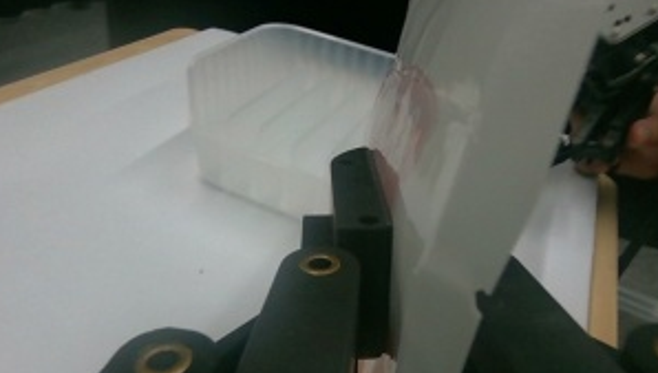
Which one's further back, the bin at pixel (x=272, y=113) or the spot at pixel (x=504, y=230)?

The bin at pixel (x=272, y=113)

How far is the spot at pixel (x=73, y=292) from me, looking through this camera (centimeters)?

27.8cm

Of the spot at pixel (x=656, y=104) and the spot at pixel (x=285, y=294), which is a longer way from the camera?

The spot at pixel (x=656, y=104)

